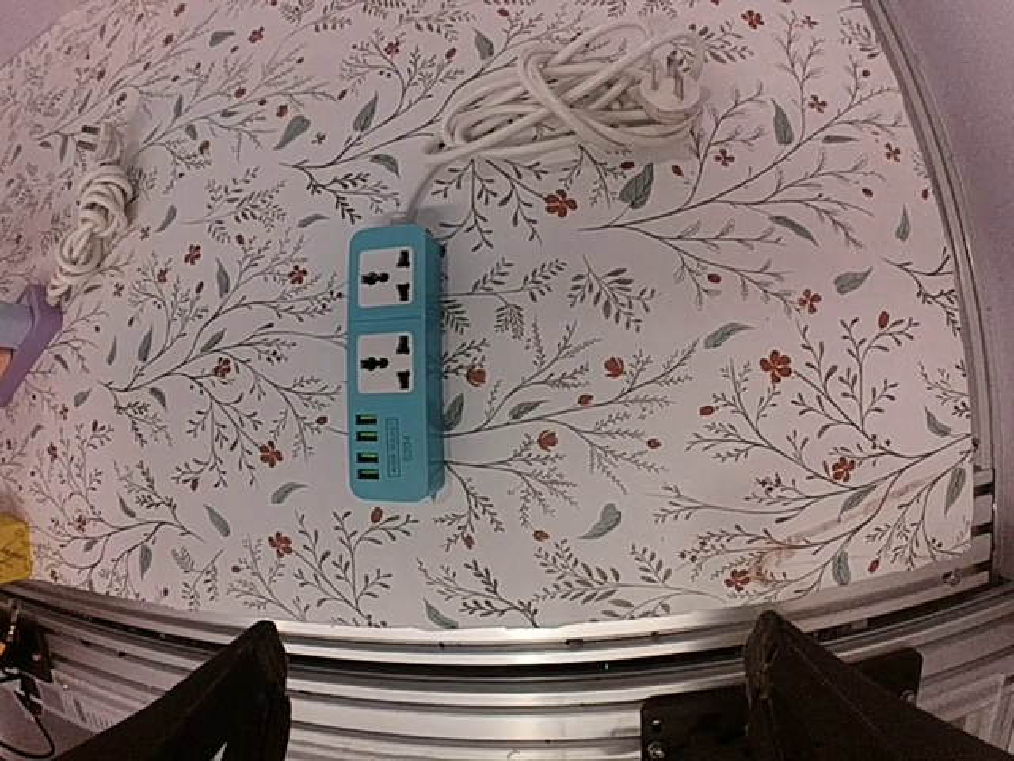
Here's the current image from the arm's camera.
Coming at the purple power strip at (x=48, y=317) from the side opposite the blue power strip at (x=396, y=389): is that the left or right in the camera image? Answer: left
Imagine looking back at the camera from the far side of the scene. Would the blue power strip at (x=396, y=389) be on your right or left compared to the purple power strip at (x=48, y=317)? Answer: left
